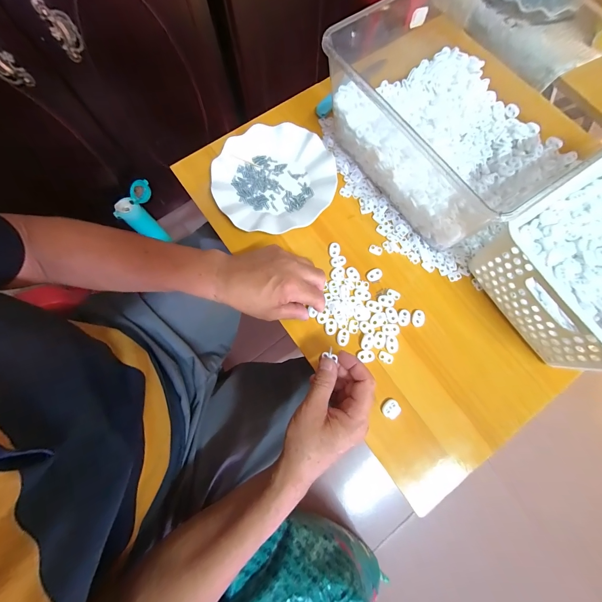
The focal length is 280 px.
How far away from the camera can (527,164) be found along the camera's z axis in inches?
16.01

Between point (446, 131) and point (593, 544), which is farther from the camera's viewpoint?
point (593, 544)

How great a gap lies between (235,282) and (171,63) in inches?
22.80

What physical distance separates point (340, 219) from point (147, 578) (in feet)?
1.548

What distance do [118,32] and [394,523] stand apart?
1.282 metres

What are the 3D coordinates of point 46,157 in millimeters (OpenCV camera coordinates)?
(-542, -305, 592)

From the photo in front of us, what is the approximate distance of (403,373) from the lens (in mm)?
365

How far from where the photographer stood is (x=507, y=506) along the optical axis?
4.647 ft

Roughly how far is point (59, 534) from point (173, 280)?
0.225 meters

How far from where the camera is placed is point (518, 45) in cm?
51.5

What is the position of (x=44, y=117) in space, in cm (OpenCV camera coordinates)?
(-50.6, -36.2, 54.8)

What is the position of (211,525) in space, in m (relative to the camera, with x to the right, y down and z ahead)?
(-0.092, 0.230, 0.285)

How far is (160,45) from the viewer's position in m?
0.550

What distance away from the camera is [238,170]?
17.11 inches

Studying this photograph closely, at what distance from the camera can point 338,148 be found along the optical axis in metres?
0.451

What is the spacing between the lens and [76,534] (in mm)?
206

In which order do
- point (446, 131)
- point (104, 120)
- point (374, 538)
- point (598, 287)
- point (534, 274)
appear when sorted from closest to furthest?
point (534, 274) → point (598, 287) → point (446, 131) → point (104, 120) → point (374, 538)

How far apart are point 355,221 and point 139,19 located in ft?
1.815

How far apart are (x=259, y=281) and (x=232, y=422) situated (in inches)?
10.51

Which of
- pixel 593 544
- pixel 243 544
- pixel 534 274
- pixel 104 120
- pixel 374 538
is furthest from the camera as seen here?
pixel 593 544

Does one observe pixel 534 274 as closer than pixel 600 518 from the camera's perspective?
Yes

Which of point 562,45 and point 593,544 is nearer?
point 562,45

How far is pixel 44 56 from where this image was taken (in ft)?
1.601
